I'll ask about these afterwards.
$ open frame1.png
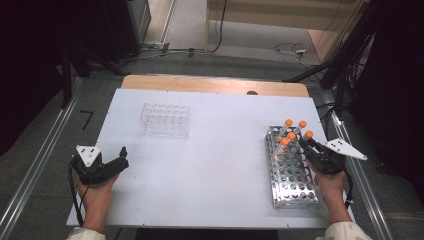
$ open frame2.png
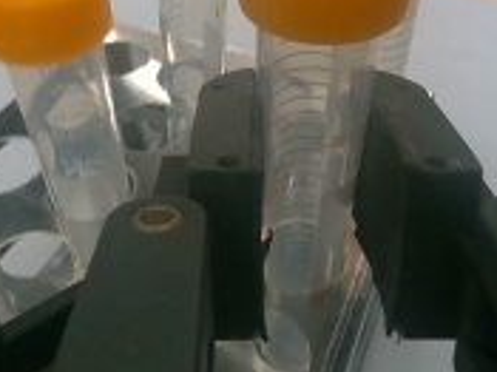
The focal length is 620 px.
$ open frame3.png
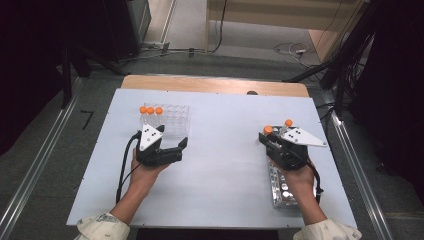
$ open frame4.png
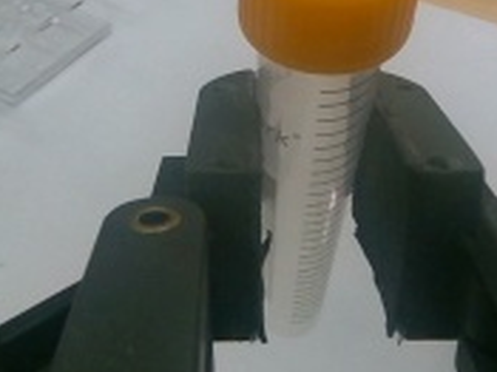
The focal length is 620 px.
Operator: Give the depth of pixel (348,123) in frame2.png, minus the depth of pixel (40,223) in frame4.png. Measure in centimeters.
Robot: -20.4 cm
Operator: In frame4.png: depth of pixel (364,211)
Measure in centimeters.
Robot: 9.3 cm
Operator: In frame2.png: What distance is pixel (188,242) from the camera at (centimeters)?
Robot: 7.0 cm
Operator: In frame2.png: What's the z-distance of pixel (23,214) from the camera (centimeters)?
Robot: 13.1 cm
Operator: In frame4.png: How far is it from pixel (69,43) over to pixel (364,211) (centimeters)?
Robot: 31.1 cm
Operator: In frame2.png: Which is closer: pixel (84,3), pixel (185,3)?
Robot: pixel (84,3)
